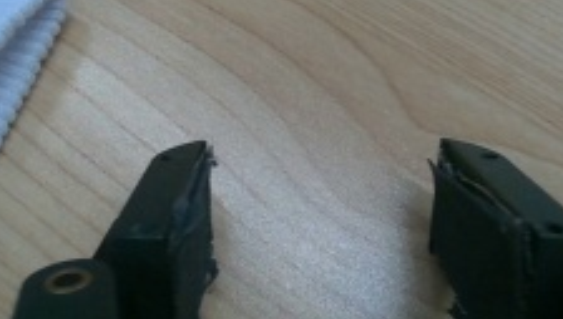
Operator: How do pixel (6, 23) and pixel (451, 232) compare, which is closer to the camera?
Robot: pixel (451, 232)
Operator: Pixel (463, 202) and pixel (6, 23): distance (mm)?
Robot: 100 millimetres
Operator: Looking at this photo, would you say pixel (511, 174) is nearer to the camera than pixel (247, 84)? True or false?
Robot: true
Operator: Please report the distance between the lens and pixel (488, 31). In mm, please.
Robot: 132 millimetres
